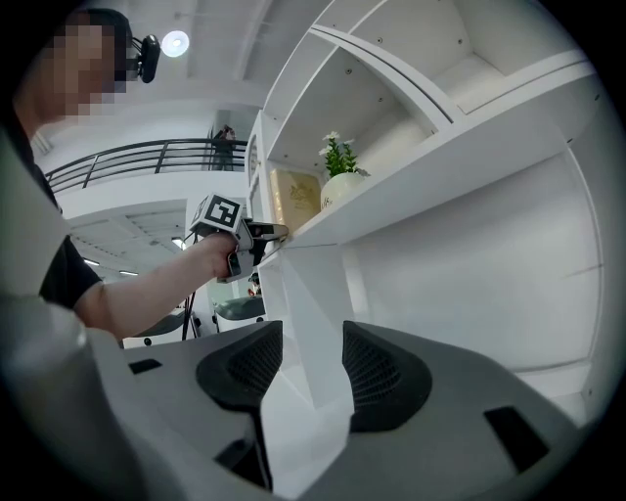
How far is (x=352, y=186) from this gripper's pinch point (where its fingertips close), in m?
0.244

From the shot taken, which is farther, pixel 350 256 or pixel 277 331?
pixel 350 256

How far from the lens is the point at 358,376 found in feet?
0.242

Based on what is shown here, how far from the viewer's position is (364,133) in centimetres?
39.4

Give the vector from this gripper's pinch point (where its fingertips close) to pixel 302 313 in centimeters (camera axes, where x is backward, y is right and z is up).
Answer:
(-28.1, -2.2, -12.2)

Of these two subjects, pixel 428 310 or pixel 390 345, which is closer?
pixel 390 345

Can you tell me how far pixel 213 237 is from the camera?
0.230 m

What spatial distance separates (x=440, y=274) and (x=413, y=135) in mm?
361

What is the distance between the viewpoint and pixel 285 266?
0.395 metres

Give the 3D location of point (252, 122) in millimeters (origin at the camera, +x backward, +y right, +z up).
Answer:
(-2589, -1358, 2867)

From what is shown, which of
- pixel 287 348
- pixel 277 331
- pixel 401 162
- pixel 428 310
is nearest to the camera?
pixel 277 331

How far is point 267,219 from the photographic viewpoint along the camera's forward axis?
42.9 cm

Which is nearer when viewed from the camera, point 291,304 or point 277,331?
point 277,331

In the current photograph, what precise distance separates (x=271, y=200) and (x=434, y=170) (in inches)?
15.54

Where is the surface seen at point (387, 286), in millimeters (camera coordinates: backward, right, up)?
(-437, 239, -116)

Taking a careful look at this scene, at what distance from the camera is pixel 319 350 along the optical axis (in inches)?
15.12

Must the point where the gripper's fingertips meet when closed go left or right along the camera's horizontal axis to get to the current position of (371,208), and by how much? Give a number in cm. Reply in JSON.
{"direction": "right", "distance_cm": 10.3}

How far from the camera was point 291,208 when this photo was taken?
40.1 centimetres

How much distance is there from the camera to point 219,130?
2.293m

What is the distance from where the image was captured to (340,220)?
10.55 inches

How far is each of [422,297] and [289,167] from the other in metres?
0.598

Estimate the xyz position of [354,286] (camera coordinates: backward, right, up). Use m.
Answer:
(-0.563, 0.163, -0.143)

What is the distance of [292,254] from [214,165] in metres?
2.769

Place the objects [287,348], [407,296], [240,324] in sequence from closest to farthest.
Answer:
[407,296]
[287,348]
[240,324]

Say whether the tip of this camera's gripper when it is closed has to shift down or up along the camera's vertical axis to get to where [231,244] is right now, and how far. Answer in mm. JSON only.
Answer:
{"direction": "up", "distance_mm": 63}

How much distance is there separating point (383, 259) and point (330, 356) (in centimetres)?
34.6

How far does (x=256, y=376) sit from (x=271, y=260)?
1.377 ft
